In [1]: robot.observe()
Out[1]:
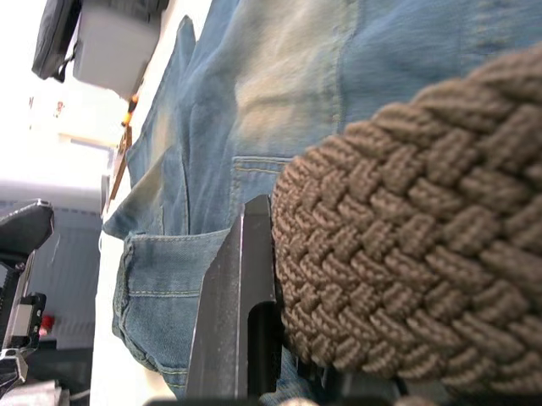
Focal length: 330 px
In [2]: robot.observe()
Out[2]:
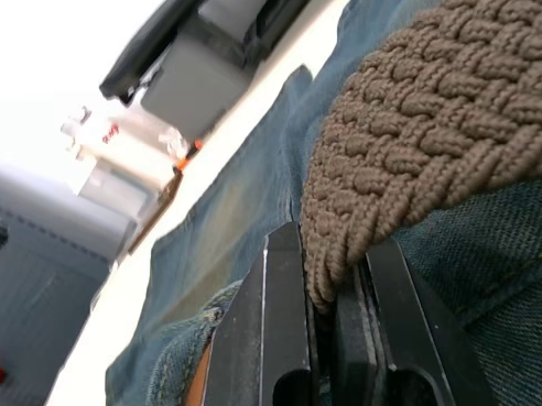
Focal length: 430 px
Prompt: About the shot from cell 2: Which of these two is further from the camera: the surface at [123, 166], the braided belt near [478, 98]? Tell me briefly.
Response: The surface at [123, 166], I'd say.

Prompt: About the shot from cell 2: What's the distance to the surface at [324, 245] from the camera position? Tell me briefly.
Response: About 6.8 centimeters.

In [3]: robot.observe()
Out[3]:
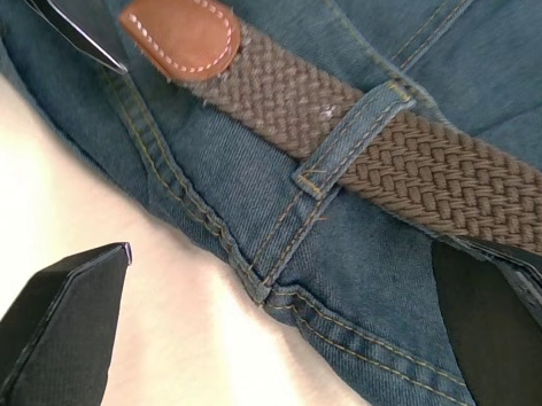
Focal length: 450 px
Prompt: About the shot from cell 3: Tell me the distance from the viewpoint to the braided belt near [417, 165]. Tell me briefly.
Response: Somewhere near 14.1 centimeters.

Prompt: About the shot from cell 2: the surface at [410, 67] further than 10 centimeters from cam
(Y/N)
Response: N.

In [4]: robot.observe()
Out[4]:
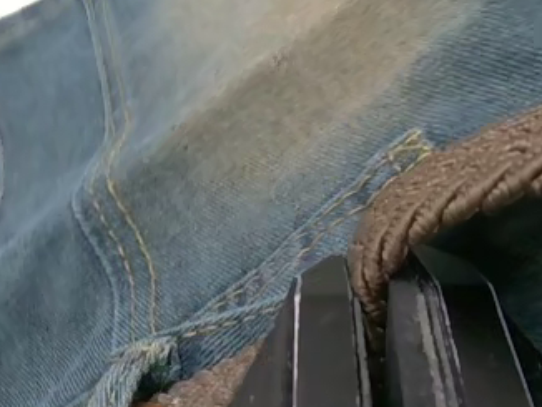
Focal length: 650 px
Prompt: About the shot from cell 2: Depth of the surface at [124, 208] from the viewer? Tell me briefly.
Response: 90.0 centimeters.

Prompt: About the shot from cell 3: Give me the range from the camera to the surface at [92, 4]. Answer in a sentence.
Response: It's 14.8 centimeters away.

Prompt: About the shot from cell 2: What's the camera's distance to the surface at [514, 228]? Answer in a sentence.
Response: I'd estimate 8.6 centimeters.

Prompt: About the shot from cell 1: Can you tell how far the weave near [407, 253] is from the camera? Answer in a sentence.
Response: Its depth is about 5.5 centimeters.

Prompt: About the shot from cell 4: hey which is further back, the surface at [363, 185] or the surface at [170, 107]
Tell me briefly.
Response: The surface at [170, 107].

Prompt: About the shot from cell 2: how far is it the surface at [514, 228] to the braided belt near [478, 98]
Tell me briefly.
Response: Estimated: 4.1 centimeters.

